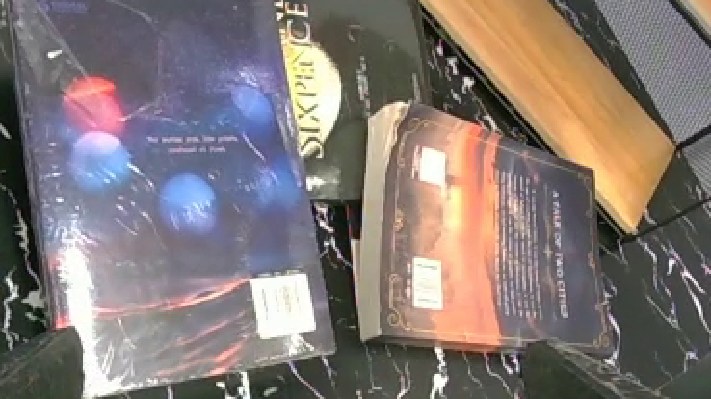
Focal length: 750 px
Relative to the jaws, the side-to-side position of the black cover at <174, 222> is 0.071m left.
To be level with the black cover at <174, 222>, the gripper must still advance 0.176m.
